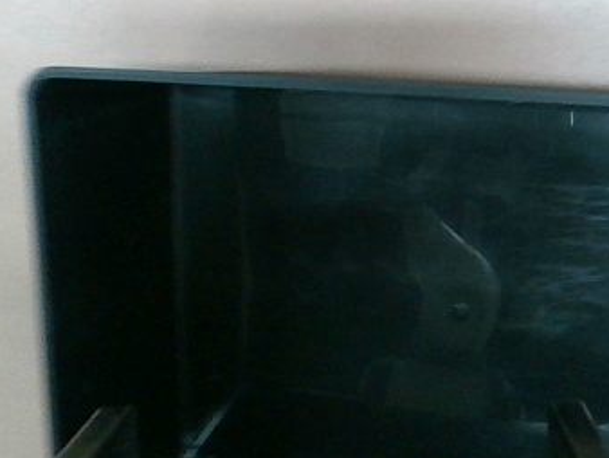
From the look of it, the point at (x=427, y=20) is 31 cm from the camera.
The point at (x=166, y=449) lies at roughly 40 cm from the camera.
Along the camera's viewing axis, the point at (x=564, y=321) is 33 cm out.
